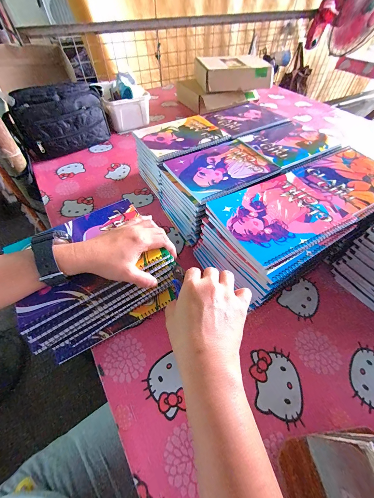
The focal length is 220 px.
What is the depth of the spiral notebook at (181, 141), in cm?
53.3
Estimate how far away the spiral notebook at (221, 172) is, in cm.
45.2
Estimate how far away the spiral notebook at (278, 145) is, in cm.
51.1
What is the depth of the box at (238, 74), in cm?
91.7
